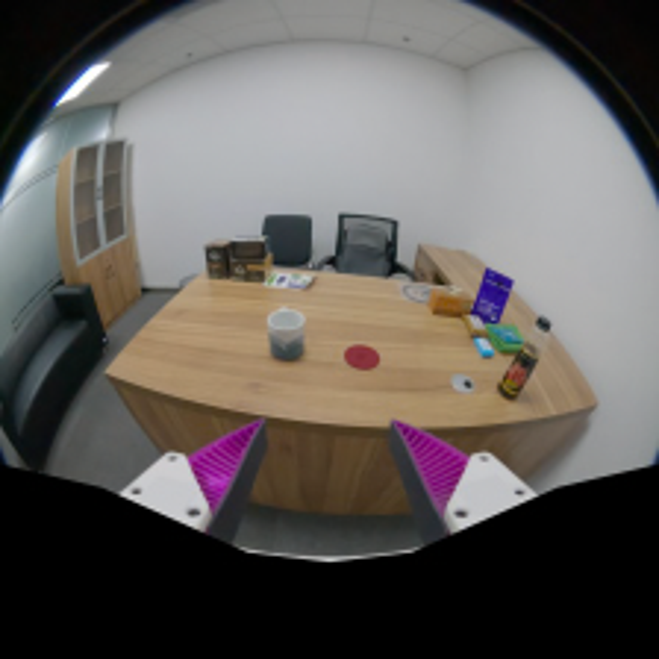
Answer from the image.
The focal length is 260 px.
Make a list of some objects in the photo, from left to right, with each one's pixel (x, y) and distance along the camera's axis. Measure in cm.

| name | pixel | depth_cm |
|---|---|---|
| brown black box | [219, 251] | 91.8 |
| brown black box | [239, 269] | 94.5 |
| brown black box | [242, 245] | 89.3 |
| gray white mug | [286, 330] | 56.7 |
| black office chair | [289, 236] | 182.4 |
| red round coaster | [363, 357] | 64.5 |
| black office chair | [366, 245] | 158.1 |
| wooden cabinet | [428, 269] | 151.6 |
| orange box | [442, 298] | 83.0 |
| blue white small box | [483, 348] | 67.5 |
| purple box | [495, 289] | 78.6 |
| green packet | [507, 339] | 71.2 |
| dark sauce bottle | [536, 339] | 44.6 |

